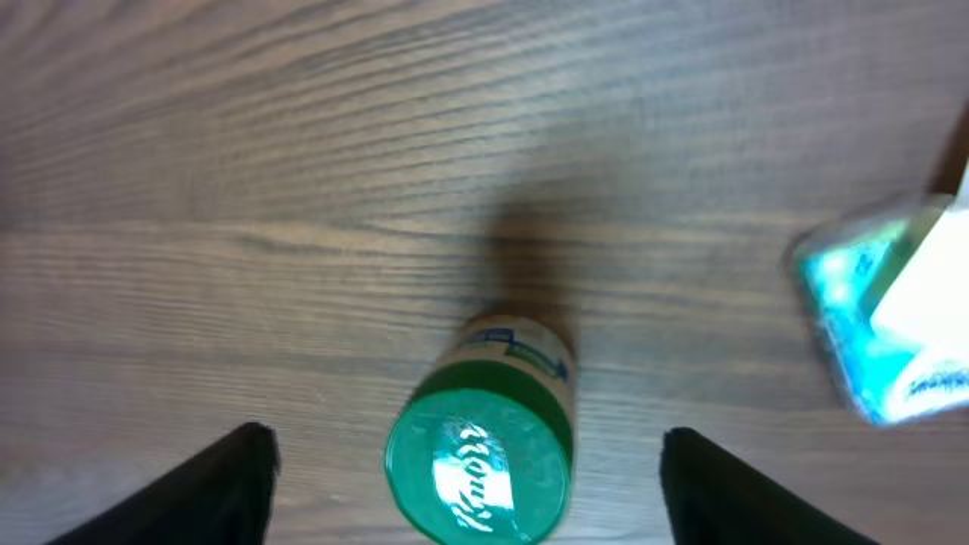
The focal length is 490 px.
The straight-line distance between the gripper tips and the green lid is six centimetres.
